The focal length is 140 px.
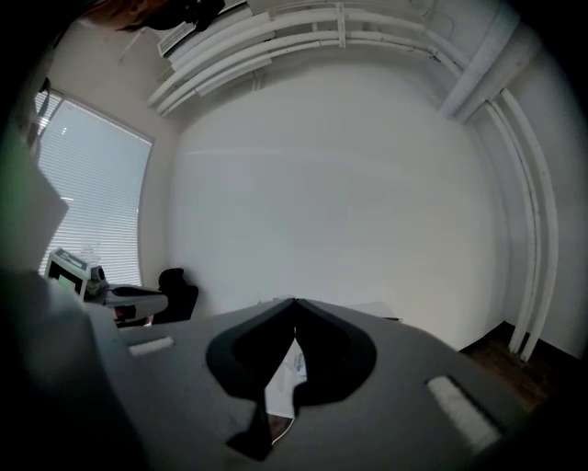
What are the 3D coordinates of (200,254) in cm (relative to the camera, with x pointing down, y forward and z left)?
(16.0, 92.5, 71.9)

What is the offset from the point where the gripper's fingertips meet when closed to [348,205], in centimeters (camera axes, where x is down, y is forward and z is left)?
(-20.4, 61.5, -29.6)

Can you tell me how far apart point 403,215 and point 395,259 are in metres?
0.247

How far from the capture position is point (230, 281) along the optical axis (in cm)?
85.1

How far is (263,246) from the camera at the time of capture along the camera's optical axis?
815 millimetres

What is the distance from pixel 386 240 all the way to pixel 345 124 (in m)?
0.774

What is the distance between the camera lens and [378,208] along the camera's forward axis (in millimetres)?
685

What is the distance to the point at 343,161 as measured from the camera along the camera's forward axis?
0.741 m

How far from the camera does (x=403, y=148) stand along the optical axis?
0.658m

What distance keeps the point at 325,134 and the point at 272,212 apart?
0.607m

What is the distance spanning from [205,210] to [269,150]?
2.123ft

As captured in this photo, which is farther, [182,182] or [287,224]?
[182,182]

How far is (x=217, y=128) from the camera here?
100.0 centimetres

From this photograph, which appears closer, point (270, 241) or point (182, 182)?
point (270, 241)

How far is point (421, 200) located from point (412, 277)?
1.450 ft

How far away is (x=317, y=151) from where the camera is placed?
0.779m

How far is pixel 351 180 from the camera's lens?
2.380 feet

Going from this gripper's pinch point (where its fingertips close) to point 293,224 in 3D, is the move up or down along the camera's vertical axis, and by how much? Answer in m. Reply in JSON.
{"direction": "up", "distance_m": 0.105}

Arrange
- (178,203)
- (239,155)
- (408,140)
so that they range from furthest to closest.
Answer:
(178,203) > (239,155) > (408,140)

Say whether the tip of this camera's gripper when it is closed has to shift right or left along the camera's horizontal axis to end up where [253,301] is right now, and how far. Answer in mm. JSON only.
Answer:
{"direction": "left", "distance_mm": 262}

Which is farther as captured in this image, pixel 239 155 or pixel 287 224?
pixel 239 155

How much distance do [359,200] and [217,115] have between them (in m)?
1.540

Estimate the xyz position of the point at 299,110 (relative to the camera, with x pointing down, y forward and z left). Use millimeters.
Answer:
(-902, 828, -25)

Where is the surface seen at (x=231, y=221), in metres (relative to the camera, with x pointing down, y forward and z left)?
(-0.080, 0.877, 0.426)

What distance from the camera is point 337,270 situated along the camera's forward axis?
713 mm

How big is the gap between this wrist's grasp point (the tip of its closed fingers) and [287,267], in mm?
684

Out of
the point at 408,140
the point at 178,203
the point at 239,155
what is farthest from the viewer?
the point at 178,203
